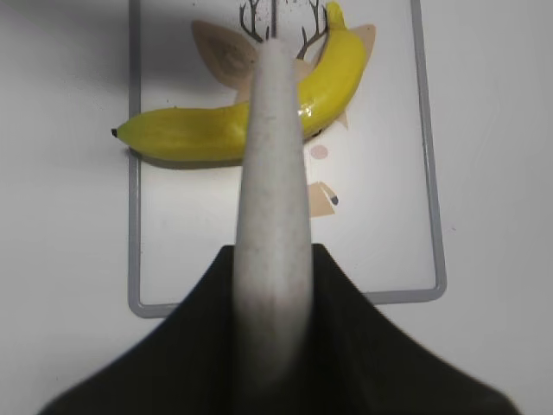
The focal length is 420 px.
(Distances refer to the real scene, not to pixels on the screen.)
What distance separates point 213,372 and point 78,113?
28.6 centimetres

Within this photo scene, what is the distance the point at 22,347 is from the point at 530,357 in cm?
34.7

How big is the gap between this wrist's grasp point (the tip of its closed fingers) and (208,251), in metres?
0.179

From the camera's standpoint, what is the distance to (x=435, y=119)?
322mm

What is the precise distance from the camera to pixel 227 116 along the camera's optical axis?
0.917 feet

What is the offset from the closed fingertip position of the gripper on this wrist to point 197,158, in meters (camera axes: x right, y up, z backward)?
(-0.053, 0.048, -0.164)

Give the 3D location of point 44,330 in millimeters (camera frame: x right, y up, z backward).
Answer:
(-155, -92, -284)

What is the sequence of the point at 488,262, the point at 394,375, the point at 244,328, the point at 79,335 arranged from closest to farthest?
the point at 394,375, the point at 244,328, the point at 79,335, the point at 488,262

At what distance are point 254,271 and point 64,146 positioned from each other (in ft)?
0.859

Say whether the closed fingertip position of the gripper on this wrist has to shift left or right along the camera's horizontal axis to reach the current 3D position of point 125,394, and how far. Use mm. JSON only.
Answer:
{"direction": "left", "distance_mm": 20}

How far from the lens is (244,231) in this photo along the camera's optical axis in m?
0.096

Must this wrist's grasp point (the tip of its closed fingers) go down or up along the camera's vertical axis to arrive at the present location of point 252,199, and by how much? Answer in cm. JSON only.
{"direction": "up", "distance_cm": 2.4}

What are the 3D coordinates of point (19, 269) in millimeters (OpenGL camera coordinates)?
(-174, -52, -288)

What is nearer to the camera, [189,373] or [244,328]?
[189,373]

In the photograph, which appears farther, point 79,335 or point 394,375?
point 79,335

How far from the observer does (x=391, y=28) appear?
0.329 meters

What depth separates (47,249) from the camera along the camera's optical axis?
291 mm

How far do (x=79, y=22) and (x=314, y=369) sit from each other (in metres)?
0.318

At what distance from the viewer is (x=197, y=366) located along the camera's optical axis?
0.066 meters

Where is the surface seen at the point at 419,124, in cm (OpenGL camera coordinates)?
(10.6, 5.0, -31.9)

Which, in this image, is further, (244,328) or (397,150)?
(397,150)

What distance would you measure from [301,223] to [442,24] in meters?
0.300

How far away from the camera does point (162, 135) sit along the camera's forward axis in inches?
10.77

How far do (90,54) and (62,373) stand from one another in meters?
0.222

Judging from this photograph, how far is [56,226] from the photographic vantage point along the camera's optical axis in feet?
0.964

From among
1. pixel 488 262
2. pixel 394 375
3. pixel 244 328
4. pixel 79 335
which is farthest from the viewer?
pixel 488 262

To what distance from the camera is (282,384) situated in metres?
0.082
